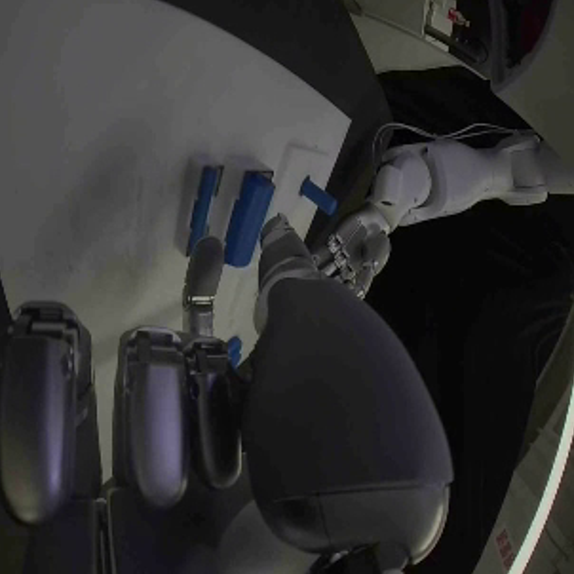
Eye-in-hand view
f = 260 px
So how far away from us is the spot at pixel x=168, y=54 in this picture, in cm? Roughly 11 cm.
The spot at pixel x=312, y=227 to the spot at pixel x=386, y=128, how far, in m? That's roughly 0.36 m.
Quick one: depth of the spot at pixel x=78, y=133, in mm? The spot at pixel x=78, y=133 sits about 85 mm away.
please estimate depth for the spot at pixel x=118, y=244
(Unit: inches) Roughly 5 in.
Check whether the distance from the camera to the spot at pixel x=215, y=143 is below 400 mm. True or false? True.
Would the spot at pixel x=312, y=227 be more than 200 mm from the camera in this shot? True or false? True.
